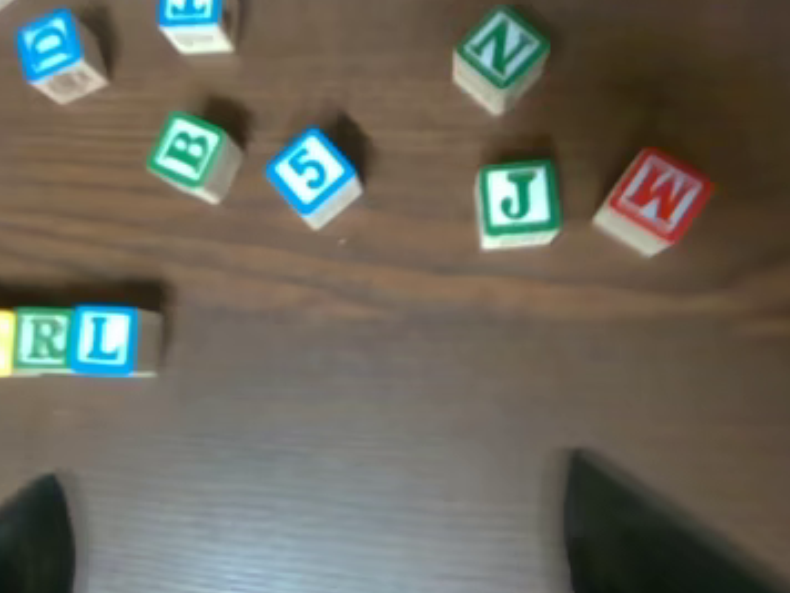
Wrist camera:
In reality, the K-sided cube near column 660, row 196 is thirty-one millimetres wide.
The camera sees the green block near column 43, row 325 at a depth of three hundred thirty millimetres.
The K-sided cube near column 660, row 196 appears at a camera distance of two hundred eighty-four millimetres.
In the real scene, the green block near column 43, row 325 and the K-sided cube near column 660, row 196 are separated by two hundred sixty-nine millimetres, point to point.
